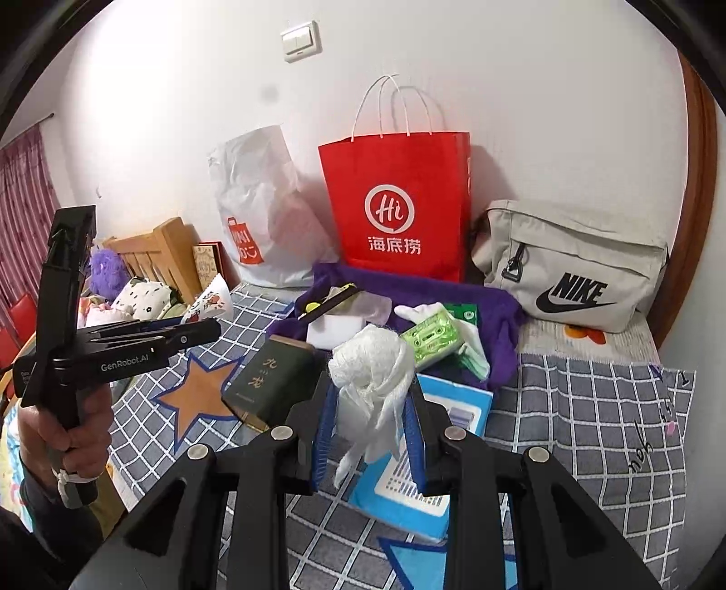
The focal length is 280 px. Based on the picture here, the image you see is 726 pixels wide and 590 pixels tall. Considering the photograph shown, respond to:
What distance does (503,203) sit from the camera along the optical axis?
14.47 inches

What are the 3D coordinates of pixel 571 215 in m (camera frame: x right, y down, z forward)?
(0.313, -0.145, 0.333)

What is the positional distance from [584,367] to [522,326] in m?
0.126

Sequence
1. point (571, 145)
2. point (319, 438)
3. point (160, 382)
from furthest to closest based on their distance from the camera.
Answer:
1. point (160, 382)
2. point (571, 145)
3. point (319, 438)

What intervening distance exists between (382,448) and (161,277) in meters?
1.447

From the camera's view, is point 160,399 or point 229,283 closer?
point 160,399

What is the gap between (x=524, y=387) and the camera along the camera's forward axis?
12.29 inches

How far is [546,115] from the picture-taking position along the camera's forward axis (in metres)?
0.315

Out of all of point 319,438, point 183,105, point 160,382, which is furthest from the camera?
point 183,105

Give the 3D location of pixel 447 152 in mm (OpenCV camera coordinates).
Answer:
(109, -219, 337)

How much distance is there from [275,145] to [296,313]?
0.291m

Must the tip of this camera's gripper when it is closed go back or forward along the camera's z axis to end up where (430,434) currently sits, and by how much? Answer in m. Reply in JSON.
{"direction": "back", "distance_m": 0.055}

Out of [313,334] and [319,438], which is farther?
[313,334]

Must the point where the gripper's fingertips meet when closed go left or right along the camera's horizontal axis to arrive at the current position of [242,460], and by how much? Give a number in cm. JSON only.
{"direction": "left", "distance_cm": 3.3}

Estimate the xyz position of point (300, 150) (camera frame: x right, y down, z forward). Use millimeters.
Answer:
(-153, -353, 539)

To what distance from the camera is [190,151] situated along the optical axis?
2.129 feet

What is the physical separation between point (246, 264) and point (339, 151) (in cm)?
29.5

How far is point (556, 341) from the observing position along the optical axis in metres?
0.364

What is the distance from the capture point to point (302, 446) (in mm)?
69

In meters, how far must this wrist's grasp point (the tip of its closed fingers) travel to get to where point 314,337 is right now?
0.276

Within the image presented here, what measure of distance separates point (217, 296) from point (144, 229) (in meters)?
1.364

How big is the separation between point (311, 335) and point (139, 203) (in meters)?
1.288

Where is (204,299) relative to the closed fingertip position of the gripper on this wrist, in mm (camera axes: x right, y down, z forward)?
(-147, -45, 89)

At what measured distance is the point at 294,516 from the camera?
0.230 metres

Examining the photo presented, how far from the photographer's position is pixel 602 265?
0.310 meters

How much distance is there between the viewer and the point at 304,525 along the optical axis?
0.221m

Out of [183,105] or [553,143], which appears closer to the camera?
[553,143]
